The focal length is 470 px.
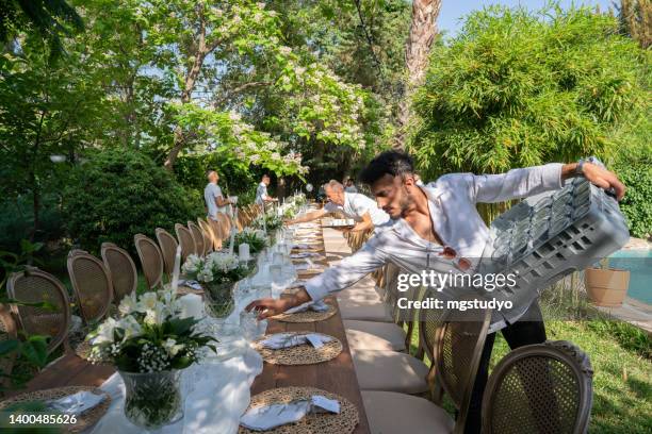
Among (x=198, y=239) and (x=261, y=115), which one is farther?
(x=261, y=115)

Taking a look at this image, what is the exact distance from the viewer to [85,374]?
1903 mm

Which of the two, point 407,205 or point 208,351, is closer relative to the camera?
point 208,351

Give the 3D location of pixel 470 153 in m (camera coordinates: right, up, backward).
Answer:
(1.76, 0.77, -5.71)

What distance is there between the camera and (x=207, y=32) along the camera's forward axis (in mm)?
10492

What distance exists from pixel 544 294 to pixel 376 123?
9.48 meters

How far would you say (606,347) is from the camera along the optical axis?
4340 millimetres

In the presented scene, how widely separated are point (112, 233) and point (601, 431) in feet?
23.6

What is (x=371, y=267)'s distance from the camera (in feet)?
7.72

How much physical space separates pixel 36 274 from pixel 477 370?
235 centimetres

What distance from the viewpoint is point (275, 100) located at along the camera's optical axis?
13633 mm

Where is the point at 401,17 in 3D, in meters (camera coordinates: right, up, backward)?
(3.54, 9.40, -22.08)

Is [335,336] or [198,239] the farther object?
[198,239]

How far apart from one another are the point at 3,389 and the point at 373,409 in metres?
1.48

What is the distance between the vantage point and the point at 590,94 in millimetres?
5492

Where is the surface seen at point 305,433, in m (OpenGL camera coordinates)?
(-0.06, -0.66, -1.42)

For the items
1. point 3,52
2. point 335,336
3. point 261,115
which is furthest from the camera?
point 261,115

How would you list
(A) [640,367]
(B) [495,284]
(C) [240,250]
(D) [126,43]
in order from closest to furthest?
(B) [495,284] → (C) [240,250] → (A) [640,367] → (D) [126,43]

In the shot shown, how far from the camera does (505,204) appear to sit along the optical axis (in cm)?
582

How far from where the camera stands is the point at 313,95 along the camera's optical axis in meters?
11.0

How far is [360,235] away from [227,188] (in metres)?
13.7

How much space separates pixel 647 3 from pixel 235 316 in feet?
89.3

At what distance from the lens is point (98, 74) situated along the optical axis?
6.22 metres
